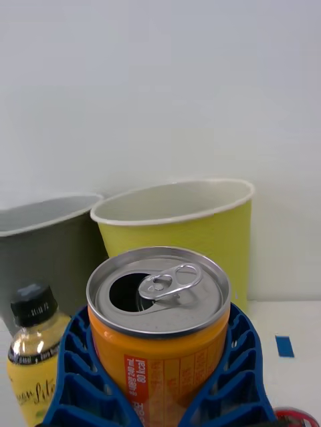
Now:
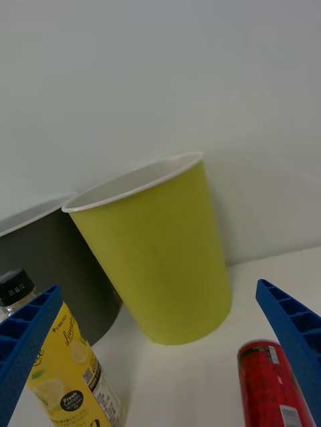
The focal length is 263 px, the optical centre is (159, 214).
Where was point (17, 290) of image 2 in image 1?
[41, 311]
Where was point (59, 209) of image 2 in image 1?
[87, 213]
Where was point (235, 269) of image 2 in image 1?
[255, 306]
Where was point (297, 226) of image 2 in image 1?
out of view
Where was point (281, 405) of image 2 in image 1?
out of view
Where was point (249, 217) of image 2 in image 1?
[280, 254]
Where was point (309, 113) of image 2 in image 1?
out of view
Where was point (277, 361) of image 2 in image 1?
out of view
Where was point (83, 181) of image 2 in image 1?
[112, 183]
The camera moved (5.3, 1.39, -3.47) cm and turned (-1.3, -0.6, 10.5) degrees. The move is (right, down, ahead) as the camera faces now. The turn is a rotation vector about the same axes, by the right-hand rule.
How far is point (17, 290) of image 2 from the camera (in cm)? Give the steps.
Same point in image 1: (41, 311)
Lens distortion: small
Corrected for the turn = (41, 311) rotated by (1.3, 0.6, -10.5) degrees = (64, 323)
Shift in x = 64 - 17 = 47 px
Pixels from centre = 64 - 159 = -95 px
Depth = (focal length * move right - pixels from centre * move ahead) / shift = (263 * 5.3 - (-95) * (-3.47)) / 47 = (1393.9 - 329.65) / 47 = 1064.25 / 47 = 22.6 cm
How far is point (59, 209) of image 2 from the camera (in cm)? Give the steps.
Same point in image 1: (87, 213)
Lens distortion: small
Corrected for the turn = (87, 213) rotated by (1.3, 0.6, -10.5) degrees = (90, 220)
Shift in x = 90 - 59 = 31 px
Pixels from centre = 90 - 159 = -69 px
Depth = (focal length * move right - pixels from centre * move ahead) / shift = (263 * 5.3 - (-69) * (-3.47)) / 31 = (1393.9 - 239.43) / 31 = 1154.47 / 31 = 37.2 cm
